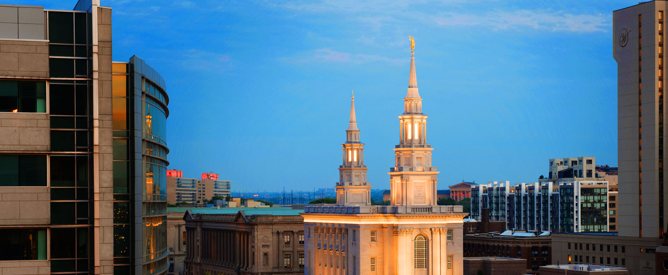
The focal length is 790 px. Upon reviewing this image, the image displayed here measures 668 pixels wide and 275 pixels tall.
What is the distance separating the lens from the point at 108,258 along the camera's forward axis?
40.8 meters

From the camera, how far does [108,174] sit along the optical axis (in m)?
41.1

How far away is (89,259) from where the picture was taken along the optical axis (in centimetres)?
4044

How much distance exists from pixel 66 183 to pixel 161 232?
1497 centimetres

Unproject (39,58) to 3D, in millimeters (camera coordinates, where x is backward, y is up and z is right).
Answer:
(-39938, 3994, -14880)

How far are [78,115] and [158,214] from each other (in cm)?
1296

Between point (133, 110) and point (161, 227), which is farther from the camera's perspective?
point (161, 227)

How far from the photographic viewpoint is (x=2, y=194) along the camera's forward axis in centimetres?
3850

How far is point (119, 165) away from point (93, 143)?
4.76m

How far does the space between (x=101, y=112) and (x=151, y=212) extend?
32.7 ft

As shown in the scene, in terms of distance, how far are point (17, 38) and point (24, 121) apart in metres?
4.26

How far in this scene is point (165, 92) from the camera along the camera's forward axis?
186 feet

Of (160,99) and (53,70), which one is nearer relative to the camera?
(53,70)

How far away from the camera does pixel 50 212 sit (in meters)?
39.7

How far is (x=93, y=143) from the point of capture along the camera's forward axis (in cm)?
4031

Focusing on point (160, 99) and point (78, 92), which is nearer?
point (78, 92)

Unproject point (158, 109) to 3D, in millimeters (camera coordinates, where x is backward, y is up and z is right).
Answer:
(-53281, 1909, -11841)

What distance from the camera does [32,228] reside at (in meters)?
39.4

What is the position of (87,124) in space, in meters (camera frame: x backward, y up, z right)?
(-40.91, 0.69, -12.72)

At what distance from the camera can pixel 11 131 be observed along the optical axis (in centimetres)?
3900

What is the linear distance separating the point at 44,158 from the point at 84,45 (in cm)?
628
